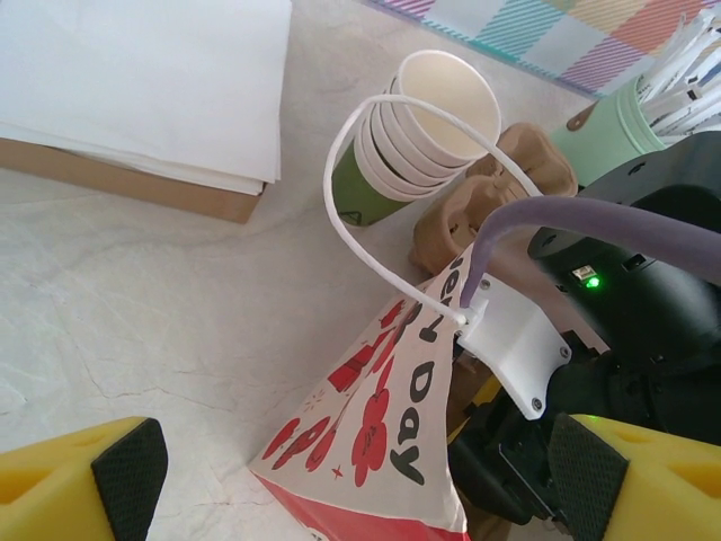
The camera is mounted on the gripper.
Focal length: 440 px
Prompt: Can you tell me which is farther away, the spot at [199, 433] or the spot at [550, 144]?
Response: spot at [550, 144]

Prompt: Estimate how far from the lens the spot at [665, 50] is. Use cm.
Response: 46.1

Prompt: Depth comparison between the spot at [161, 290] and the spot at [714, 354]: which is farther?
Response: spot at [161, 290]

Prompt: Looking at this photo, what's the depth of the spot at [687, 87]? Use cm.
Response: 40.8

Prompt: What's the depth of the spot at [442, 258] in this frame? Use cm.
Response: 39.5

